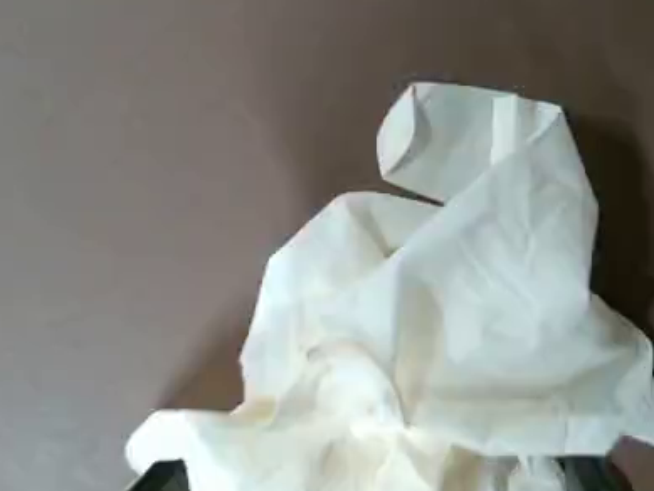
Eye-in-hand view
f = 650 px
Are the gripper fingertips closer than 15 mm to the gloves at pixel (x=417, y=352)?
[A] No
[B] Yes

[A]

